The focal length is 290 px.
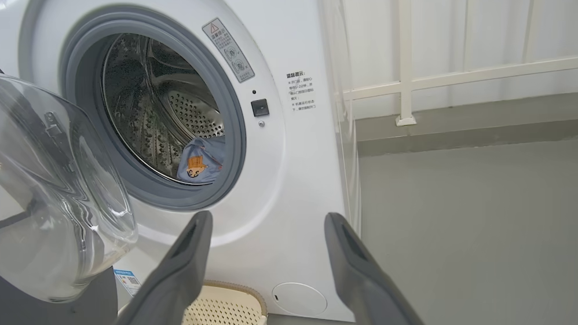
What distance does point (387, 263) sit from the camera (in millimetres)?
649

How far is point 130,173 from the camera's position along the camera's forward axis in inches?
20.07

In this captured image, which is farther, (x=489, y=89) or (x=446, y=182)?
(x=489, y=89)

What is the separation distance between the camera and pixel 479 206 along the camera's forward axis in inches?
29.99

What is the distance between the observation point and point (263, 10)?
303mm

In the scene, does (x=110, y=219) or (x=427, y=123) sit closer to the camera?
(x=110, y=219)

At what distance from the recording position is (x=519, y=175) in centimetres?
84.8

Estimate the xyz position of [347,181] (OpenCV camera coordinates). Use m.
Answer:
(0.083, 0.027, 0.419)

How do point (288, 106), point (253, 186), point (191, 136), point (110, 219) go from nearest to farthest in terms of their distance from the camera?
point (110, 219), point (288, 106), point (253, 186), point (191, 136)

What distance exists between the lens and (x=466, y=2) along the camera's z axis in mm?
934

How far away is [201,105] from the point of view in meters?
0.73

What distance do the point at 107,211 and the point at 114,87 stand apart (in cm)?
34.5

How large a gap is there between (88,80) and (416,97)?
108.7 centimetres

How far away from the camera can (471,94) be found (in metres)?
1.11

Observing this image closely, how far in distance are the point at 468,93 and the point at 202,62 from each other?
3.569 feet

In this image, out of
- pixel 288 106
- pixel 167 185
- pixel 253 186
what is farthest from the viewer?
pixel 167 185

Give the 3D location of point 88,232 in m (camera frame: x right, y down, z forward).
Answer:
(-0.191, 0.066, 0.251)

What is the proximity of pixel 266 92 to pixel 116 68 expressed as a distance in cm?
35.1

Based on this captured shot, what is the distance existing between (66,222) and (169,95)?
552 millimetres

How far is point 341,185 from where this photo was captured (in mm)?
383

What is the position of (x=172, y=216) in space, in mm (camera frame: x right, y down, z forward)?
(-212, 101, 502)

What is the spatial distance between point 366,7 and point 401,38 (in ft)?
0.50

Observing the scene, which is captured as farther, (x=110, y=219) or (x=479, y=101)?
(x=479, y=101)
